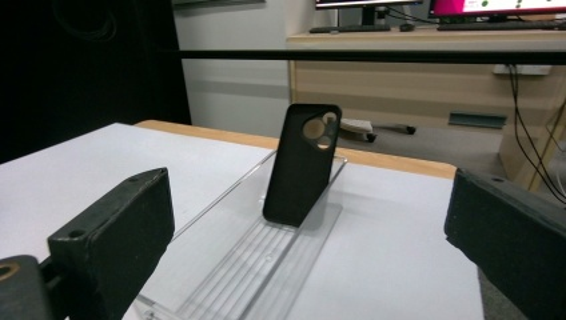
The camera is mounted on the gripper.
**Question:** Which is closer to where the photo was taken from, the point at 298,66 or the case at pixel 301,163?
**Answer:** It looks like the case at pixel 301,163 is nearer.

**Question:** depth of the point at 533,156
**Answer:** Estimated at 1.26 m.

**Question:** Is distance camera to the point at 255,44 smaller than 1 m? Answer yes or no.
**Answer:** No

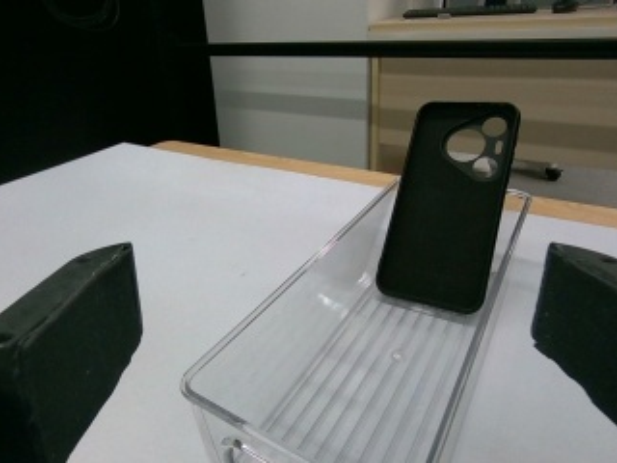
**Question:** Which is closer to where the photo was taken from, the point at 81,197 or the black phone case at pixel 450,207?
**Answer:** It looks like the black phone case at pixel 450,207 is nearer.

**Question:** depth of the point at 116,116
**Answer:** Estimated at 1.54 m.

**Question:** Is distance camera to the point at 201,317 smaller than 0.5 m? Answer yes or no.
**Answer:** Yes

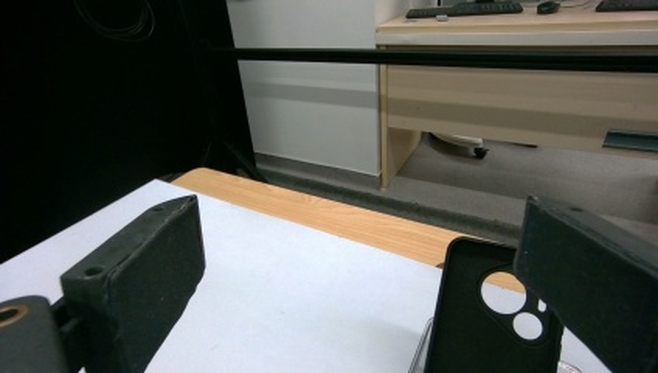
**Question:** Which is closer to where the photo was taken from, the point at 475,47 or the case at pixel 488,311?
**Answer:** It looks like the case at pixel 488,311 is nearer.

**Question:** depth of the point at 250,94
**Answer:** Estimated at 1.80 m.

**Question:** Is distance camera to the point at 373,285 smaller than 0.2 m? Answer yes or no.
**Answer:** No

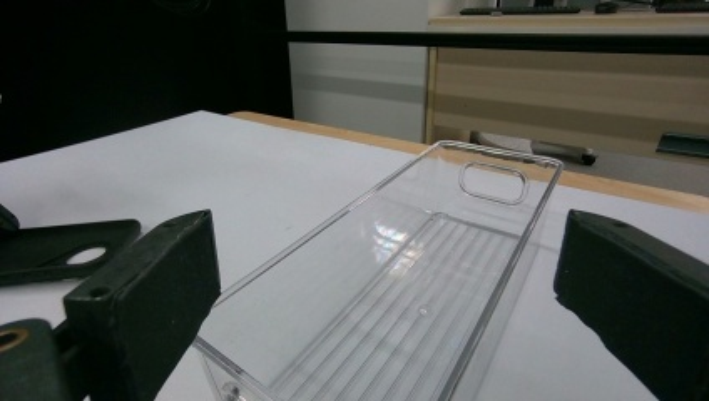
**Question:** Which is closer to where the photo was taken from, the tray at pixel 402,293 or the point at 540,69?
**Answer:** It looks like the tray at pixel 402,293 is nearer.

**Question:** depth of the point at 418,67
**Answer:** Estimated at 1.50 m.

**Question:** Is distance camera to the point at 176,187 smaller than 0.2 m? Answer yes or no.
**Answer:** No

